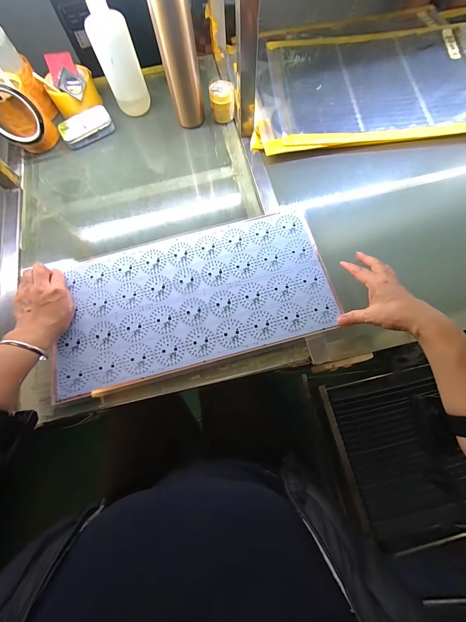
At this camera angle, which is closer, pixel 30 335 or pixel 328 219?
pixel 30 335

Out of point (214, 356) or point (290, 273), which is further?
point (290, 273)

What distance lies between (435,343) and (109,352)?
0.460 meters

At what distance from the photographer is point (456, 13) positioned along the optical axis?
650 mm

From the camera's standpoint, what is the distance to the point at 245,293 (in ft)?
1.368

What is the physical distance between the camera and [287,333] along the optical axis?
39.4 cm

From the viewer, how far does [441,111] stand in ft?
1.722

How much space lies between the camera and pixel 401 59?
22.98 inches

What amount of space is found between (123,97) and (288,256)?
0.495m

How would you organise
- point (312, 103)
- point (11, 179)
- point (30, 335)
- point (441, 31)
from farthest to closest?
point (441, 31) → point (312, 103) → point (11, 179) → point (30, 335)

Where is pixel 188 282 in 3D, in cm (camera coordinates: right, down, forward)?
(-8.0, -5.0, 42.6)

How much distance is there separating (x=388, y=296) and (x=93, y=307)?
1.545ft

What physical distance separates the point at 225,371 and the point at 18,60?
2.403ft

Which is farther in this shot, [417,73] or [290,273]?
[417,73]

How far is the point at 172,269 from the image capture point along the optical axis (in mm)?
437

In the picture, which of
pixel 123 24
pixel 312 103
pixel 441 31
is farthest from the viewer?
pixel 441 31

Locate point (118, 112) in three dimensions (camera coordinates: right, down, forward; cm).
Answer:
(-26.0, -45.2, 55.0)

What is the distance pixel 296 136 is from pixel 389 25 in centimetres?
52.3

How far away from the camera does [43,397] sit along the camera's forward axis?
38.9cm

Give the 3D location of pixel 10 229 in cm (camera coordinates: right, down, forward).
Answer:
(-44.5, -16.3, 48.2)

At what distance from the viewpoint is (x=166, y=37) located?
40.0 cm

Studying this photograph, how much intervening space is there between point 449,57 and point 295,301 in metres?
0.739

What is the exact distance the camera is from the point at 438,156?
501 mm
